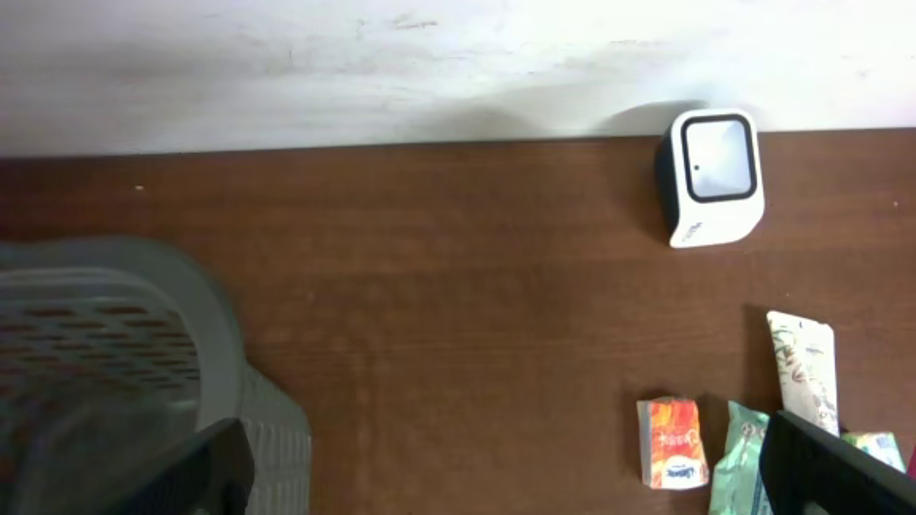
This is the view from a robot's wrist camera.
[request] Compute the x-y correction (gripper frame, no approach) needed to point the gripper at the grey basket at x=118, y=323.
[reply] 21.5 cm left, 8.3 cm down
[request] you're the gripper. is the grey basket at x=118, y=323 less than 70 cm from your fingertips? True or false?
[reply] true
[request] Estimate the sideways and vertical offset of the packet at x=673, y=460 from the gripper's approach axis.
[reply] 14.8 cm right, 28.9 cm down
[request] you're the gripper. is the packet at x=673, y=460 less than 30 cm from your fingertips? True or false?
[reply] false
